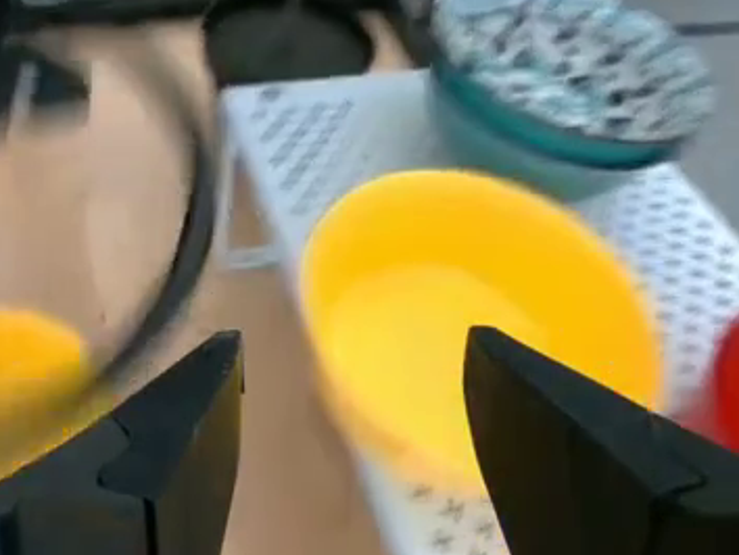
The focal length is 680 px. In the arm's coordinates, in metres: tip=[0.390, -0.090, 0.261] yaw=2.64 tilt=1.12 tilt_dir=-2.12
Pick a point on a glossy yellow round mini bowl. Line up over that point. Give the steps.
Glossy yellow round mini bowl: pixel (443, 253)
Going straight down, the gripper lands: below the image
Offset right in the image: about 0.065 m
Offset up in the image: about 0.123 m
Image right, in the arm's axes = (cos(yaw), sin(yaw)) = (cos(2.64), sin(2.64)) = (-0.877, 0.481)
Image up, in the arm's axes = (-sin(yaw), cos(yaw)) = (-0.481, -0.877)
Move = offset right * image right + offset up * image up = 0.065 * (-0.877, 0.481) + 0.123 * (-0.481, -0.877) = (-0.116, -0.077) m
Goal = tip + move = (0.390, -0.090) + (-0.116, -0.077) = (0.274, -0.167) m
Length of the move = sqrt((-0.116)^2 + (-0.077)^2) = 0.139 m
Already lined up (within 0.02 m)? 0.139 >= 0.02, so no
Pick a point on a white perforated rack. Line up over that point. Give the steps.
White perforated rack: pixel (328, 132)
Going straight down, the gripper lands: below the image
Offset right in the image: about 0.022 m
Offset up in the image: about 0.207 m
Image right, in the arm's axes = (cos(yaw), sin(yaw)) = (cos(2.64), sin(2.64)) = (-0.877, 0.481)
Image up, in the arm's axes = (-sin(yaw), cos(yaw)) = (-0.481, -0.877)
Move = offset right * image right + offset up * image up = 0.022 * (-0.877, 0.481) + 0.207 * (-0.481, -0.877) = (-0.119, -0.171) m
Goal = tip + move = (0.390, -0.090) + (-0.119, -0.171) = (0.271, -0.261) m
Length of the move = sqrt((-0.119)^2 + (-0.171)^2) = 0.208 m
Already lined up (within 0.02 m)? 0.208 >= 0.02, so no
